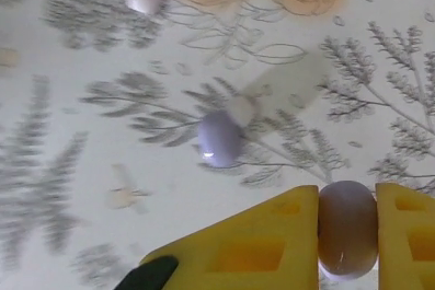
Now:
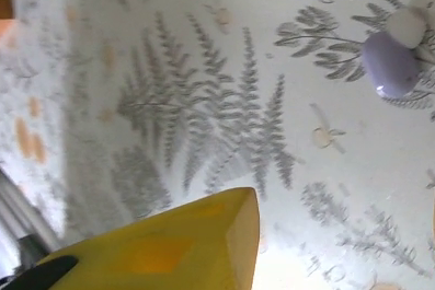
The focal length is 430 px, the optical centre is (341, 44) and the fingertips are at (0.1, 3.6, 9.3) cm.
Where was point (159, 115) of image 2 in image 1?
out of view
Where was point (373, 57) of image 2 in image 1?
[212, 131]
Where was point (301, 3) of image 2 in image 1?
[128, 67]
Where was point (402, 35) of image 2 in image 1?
[239, 116]
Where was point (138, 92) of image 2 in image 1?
out of view
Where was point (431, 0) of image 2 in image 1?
[260, 92]
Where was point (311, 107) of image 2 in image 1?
[114, 168]
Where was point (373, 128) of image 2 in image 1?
[183, 190]
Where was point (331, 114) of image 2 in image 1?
[139, 175]
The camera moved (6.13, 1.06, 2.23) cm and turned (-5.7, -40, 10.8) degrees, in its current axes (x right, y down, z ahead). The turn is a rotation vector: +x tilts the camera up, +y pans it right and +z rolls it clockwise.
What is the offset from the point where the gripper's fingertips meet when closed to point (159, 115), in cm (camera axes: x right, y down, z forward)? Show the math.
Same point in image 1: out of view, so can't triangulate
Estimated depth ≈ 24.4 cm
Right of the camera = (x - centre x) × depth / focal length = (159 - 341) × 24.4 / 430 = -10.3 cm
Down from the camera = (y - centre y) × depth / focal length = (115 - 44) × 24.4 / 430 = 4.0 cm
Offset = (right, down, depth) - fingertips = (-10.3, 4.0, 24.4) - (0.1, 3.6, 9.3) = (-10.4, 0.4, 15.1) cm
If I closed now, would that point be between the fingertips? no
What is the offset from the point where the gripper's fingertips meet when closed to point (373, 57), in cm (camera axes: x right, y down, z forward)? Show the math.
Same point in image 1: (212, 131)
Lens distortion: small
Without the rotation = (212, 131) rotated by (5.7, 40, -10.8) degrees = (540, 82)
Shift in x = 540 - 373 = 167 px
Pixels from centre = 540 - 341 = 199 px
Depth = (focal length × move right - pixels from centre × move ahead) / shift = (430 × 6.13 - 199 × 2.23) / 167 = (2635.9 - 443.77) / 167 = 2192.13 / 167 = 13.1 cm
Right of the camera = (x - centre x) × depth / focal length = (373 - 341) × 13.1 / 430 = 1.0 cm
Down from the camera = (y - centre y) × depth / focal length = (57 - 44) × 13.1 / 430 = 0.4 cm
Offset = (right, down, depth) - fingertips = (1.0, 0.4, 13.1) - (0.1, 3.6, 9.3) = (0.9, -3.2, 3.8) cm
If I closed now, would that point be between the fingertips? no
